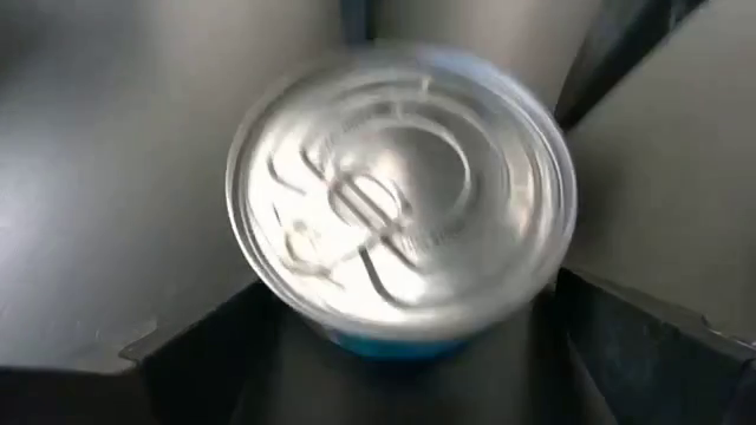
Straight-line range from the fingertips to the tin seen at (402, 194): 3.3 cm.
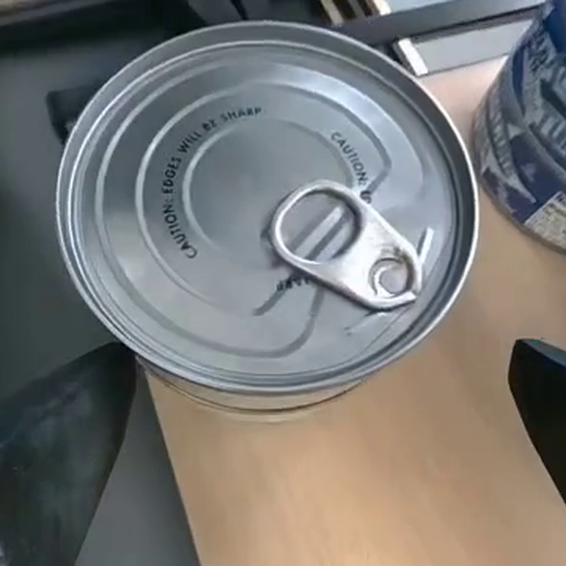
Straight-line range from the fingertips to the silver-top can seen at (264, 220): 3.5 cm.
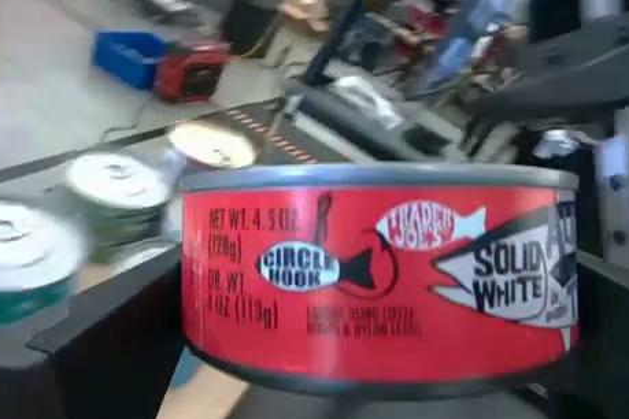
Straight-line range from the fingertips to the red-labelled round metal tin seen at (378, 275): 4.2 cm.
